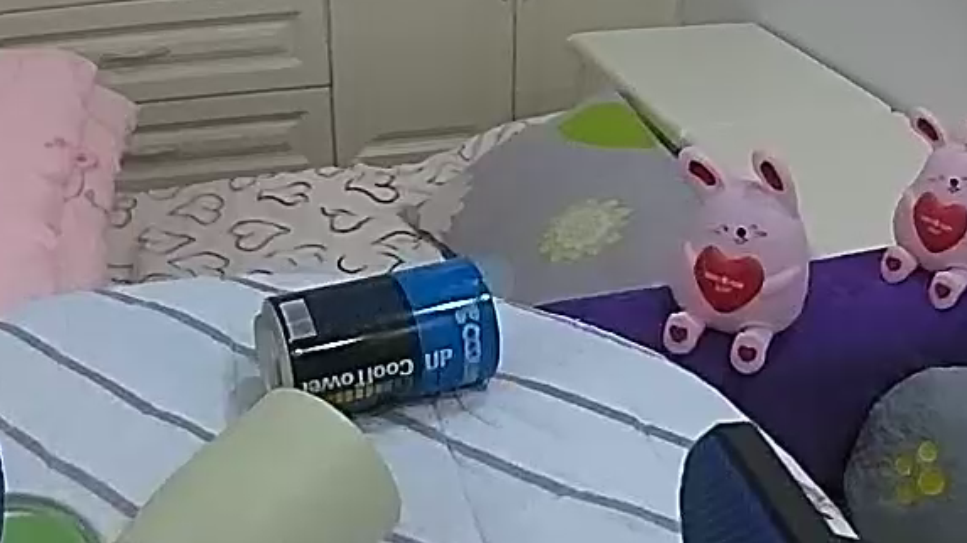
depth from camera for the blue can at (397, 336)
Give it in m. 0.483 meters.
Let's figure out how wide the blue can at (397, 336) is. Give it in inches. 2.4 inches.
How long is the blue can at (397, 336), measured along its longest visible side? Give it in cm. 11.6 centimeters.
